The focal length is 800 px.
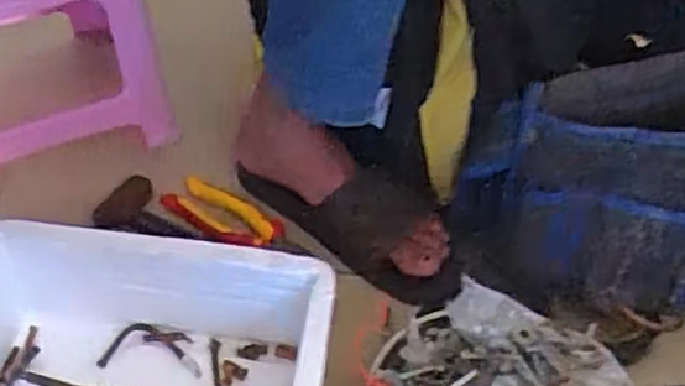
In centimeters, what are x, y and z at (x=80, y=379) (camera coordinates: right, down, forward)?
(-22.7, 16.2, 67.2)

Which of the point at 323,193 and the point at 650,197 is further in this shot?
the point at 323,193

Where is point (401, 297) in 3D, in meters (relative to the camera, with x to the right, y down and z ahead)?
(0.057, 0.104, 0.811)

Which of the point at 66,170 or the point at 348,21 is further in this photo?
the point at 66,170

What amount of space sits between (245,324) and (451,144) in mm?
266

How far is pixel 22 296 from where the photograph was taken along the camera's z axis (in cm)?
68.6

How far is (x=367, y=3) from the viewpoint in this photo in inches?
28.34

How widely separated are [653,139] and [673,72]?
10.6 cm

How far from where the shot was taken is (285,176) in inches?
33.44

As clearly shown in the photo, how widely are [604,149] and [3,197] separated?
62.8cm

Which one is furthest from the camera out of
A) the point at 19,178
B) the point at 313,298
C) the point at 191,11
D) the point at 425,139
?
the point at 191,11

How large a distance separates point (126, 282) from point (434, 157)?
321 mm

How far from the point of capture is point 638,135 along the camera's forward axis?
2.330 ft

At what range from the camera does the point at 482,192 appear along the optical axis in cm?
77.0

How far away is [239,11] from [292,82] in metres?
0.427

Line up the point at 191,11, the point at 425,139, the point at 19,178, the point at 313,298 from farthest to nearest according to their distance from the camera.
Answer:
the point at 191,11 → the point at 19,178 → the point at 425,139 → the point at 313,298

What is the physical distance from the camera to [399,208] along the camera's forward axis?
822 mm

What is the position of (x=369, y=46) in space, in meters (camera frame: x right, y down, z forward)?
(0.023, -0.132, 0.733)

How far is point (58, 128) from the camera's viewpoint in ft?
2.779

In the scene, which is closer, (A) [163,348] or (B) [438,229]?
(A) [163,348]

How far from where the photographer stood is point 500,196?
0.760 meters

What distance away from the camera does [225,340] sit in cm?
71.0

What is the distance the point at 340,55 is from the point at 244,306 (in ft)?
0.820
